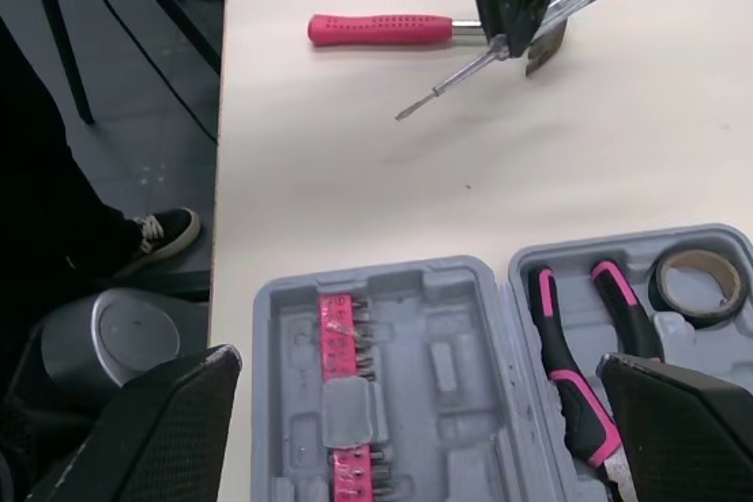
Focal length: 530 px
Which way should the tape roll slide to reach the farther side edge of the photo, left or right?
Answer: left
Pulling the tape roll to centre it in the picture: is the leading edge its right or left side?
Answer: left
